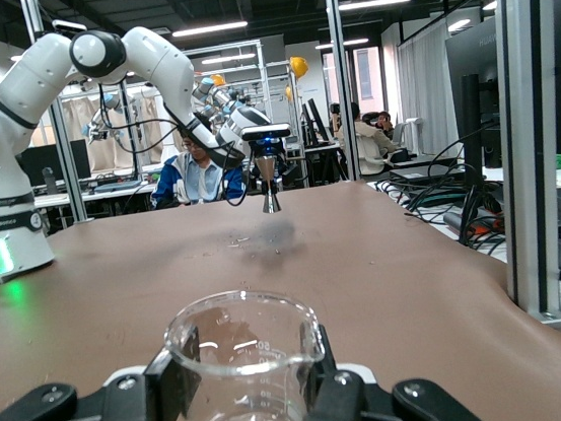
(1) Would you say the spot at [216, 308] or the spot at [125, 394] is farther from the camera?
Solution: the spot at [216, 308]
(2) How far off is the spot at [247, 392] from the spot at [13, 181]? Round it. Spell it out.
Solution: forty inches
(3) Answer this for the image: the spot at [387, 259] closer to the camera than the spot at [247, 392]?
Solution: no
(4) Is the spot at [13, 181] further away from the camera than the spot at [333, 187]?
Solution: no
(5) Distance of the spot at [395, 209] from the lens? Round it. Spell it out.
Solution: forty-two inches
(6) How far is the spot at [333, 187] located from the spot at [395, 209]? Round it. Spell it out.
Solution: twenty inches
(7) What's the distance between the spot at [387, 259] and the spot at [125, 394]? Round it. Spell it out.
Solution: twenty-six inches
